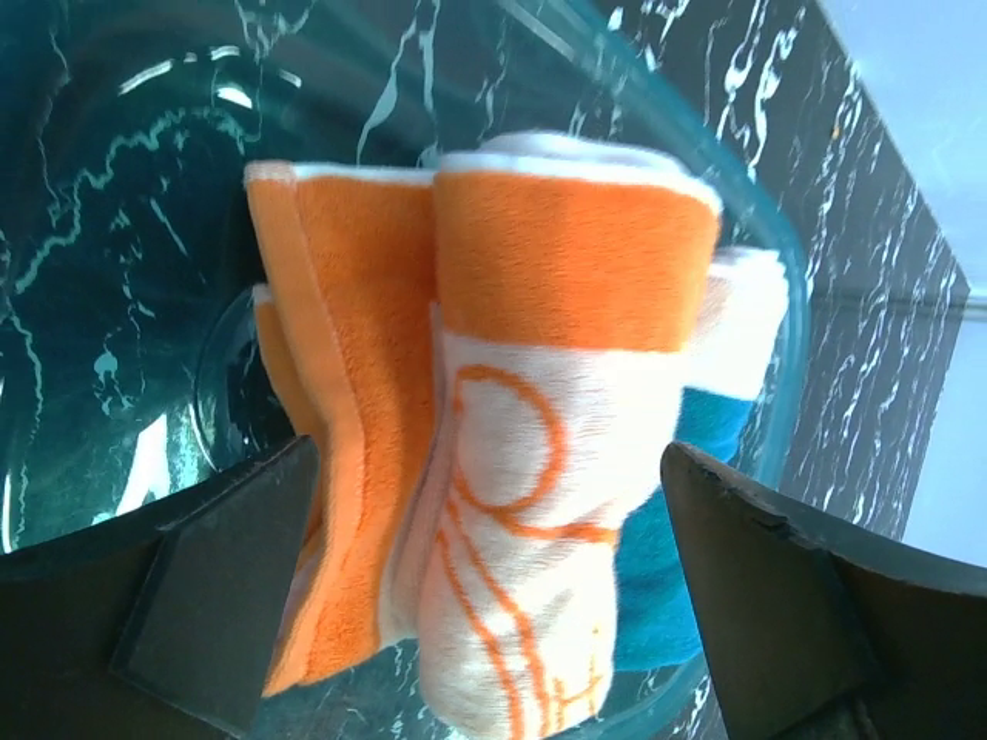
Along the approach axis only, how far from the fingertips to the orange towel at <344, 232>? About 2.5 inches, forward only.
Could you work out how far sideways the hand needs to shift to line up with the orange towel at <344, 232>? Around 1.7 inches left.
